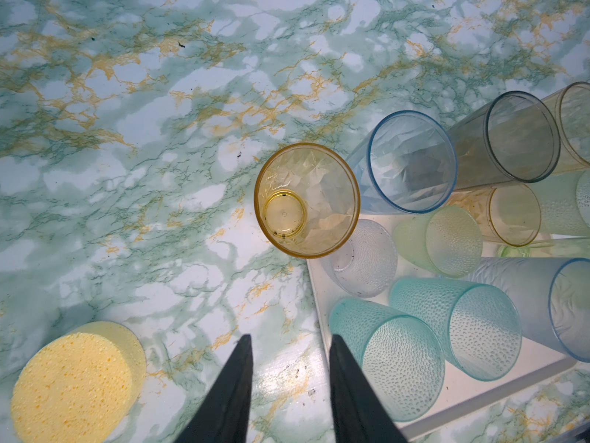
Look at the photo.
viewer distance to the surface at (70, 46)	11.2 inches.
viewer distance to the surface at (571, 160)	9.7 inches.
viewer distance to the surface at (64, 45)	11.2 inches.
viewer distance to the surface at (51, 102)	11.0 inches.
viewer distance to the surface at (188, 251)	11.8 inches.
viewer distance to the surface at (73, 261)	10.9 inches.
